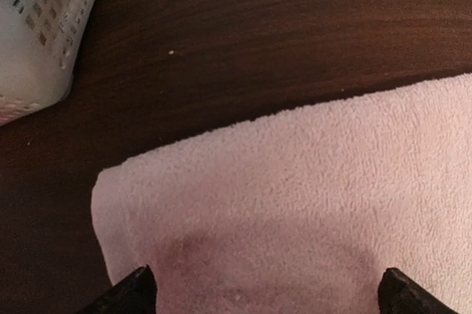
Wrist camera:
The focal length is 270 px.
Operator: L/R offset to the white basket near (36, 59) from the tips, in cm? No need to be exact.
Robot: 13 to the left
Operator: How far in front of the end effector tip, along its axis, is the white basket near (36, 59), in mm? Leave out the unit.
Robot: 55
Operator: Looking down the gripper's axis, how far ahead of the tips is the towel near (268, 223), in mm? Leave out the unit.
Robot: 24
